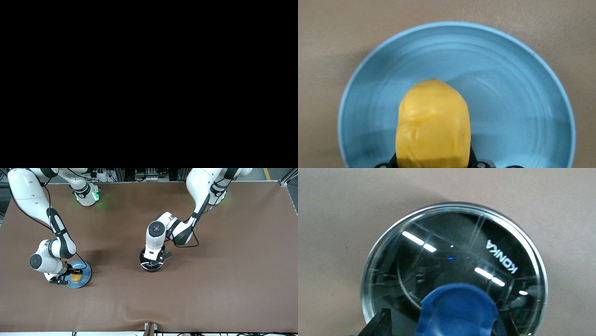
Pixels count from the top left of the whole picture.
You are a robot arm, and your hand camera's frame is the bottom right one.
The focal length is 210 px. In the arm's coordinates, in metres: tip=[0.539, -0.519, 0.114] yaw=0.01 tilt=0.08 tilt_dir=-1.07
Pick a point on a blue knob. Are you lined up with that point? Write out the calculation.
Blue knob: at (457, 322)
Spot straight below the gripper: (443, 325)
Offset right in the picture ~ 0.010 m
Offset up in the picture ~ 0.006 m
Picture right, in the arm's axes = (cos(yaw), sin(yaw)) = (cos(0.01), sin(0.01)) = (1.000, 0.010)
Picture up, in the arm's axes = (-sin(yaw), cos(yaw)) = (-0.010, 1.000)
Move = offset right * picture right + offset up * picture up = 0.010 * (1.000, 0.010) + 0.006 * (-0.010, 1.000) = (0.010, 0.006) m
Goal = tip + move = (0.539, -0.519) + (0.010, 0.006) = (0.549, -0.513) m
Distance to move = sqrt(0.010**2 + 0.006**2) = 0.012 m
Lined up (within 0.02 m)? 0.012 < 0.02, so yes
